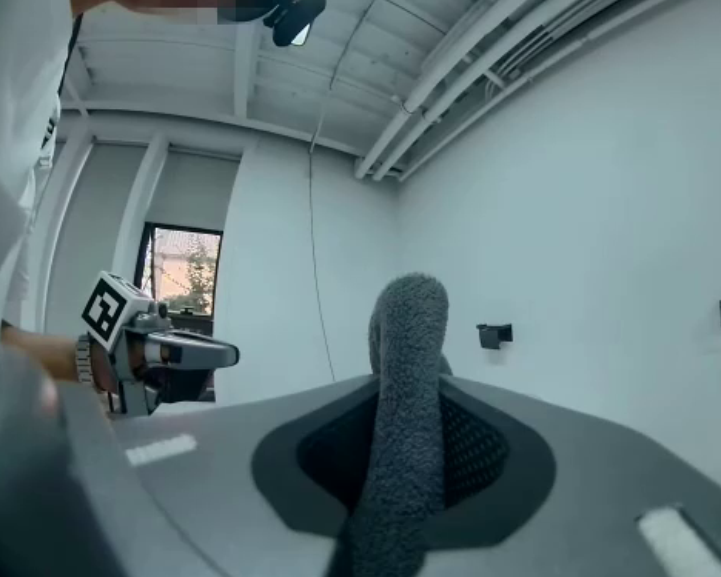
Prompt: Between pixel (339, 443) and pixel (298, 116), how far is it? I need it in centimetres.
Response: Approximately 236.9 cm.

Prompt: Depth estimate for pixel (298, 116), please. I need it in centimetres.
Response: Approximately 177.1 cm.

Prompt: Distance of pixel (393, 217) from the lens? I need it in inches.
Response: Approximately 89.0 in.

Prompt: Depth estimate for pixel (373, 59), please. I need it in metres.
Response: Approximately 1.198 m.

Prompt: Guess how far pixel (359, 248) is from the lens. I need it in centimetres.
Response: Approximately 211.2 cm.

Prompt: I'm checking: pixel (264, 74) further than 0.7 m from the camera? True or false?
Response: True.

